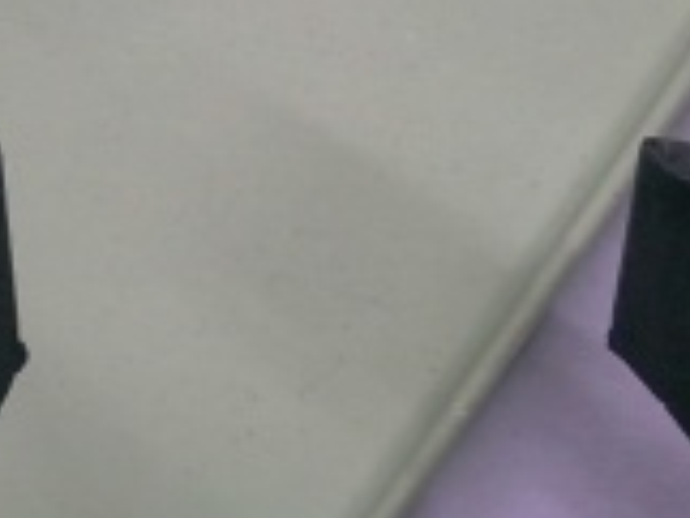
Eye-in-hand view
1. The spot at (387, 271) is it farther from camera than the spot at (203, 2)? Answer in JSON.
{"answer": false}
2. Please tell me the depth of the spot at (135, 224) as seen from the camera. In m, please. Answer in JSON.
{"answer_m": 0.158}
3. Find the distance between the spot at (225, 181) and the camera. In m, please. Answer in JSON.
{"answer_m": 0.156}
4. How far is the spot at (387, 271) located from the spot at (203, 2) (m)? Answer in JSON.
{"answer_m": 0.066}
